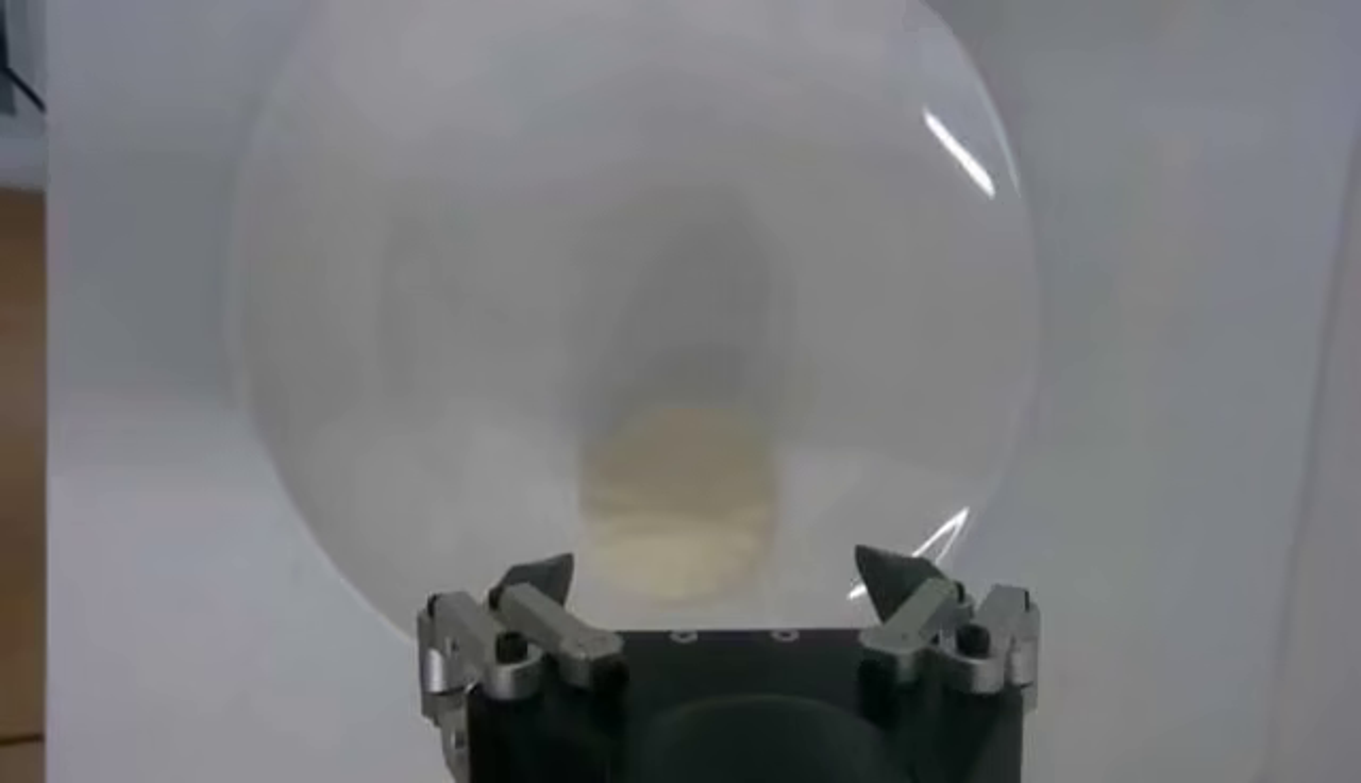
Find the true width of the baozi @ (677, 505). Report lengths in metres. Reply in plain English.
Side to side, the width of the baozi @ (677, 505) is about 0.084 metres.

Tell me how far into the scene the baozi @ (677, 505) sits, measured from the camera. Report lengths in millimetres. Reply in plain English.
The baozi @ (677, 505) sits 297 millimetres from the camera.

